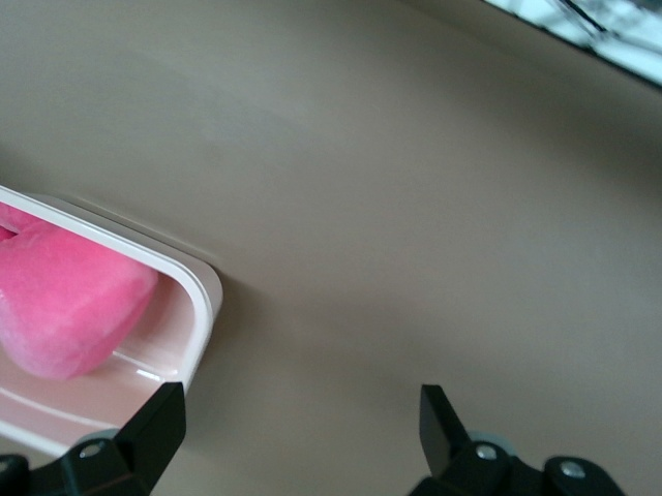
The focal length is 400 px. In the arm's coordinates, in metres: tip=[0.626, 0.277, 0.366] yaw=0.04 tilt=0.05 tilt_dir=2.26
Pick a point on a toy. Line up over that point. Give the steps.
Toy: at (74, 295)
Spot straight below the gripper: (331, 274)
Gap right in the picture: about -0.268 m
Gap up in the picture: about -0.002 m
Picture right, in the arm's axes = (cos(yaw), sin(yaw)) = (cos(0.04), sin(0.04)) = (0.999, 0.040)
Picture up, in the arm's axes = (-sin(yaw), cos(yaw)) = (-0.040, 0.999)
Move = gap right * picture right + gap up * picture up = -0.268 * (0.999, 0.040) + (-0.002) * (-0.040, 0.999) = (-0.268, -0.013) m
New position = tip + move = (0.626, 0.277) + (-0.268, -0.013) = (0.358, 0.264) m
Distance to move = sqrt((-0.268)^2 + (-0.013)^2) = 0.268 m
Lined up before the move (within 0.02 m)? 0.268 >= 0.02, so no
